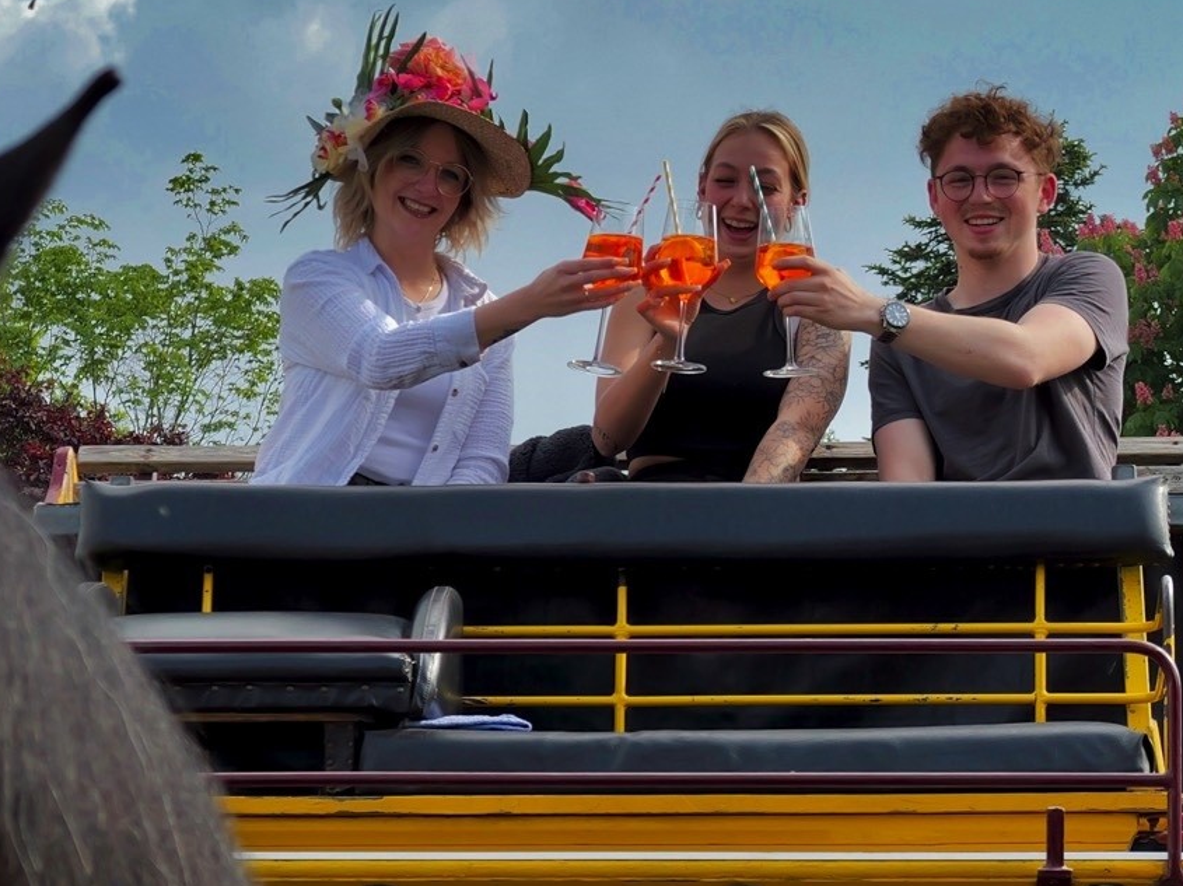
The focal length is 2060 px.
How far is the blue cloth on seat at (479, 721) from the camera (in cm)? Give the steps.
Edges: (413, 723), (532, 726)
Physical span ≈ 20.5 cm
Apparent span = √((532 − 413)² + (726 − 723)²) = 119 px
Depth = focal length × physical span ÷ apparent span = 2060 × 20.5 ÷ 119 = 354.9 cm
